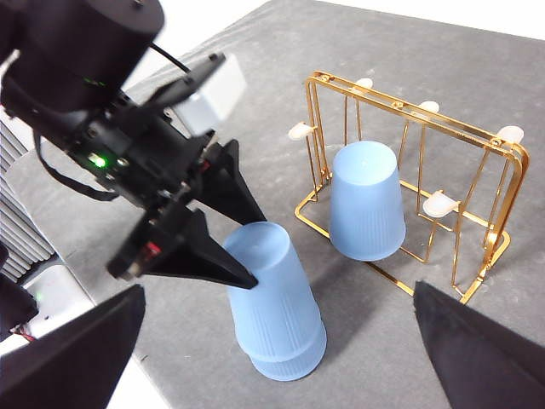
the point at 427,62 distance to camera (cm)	67.7
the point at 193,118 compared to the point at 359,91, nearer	point at 193,118
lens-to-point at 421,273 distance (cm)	42.4
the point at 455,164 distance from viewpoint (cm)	51.5
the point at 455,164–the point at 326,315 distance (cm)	27.2
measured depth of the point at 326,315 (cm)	41.5
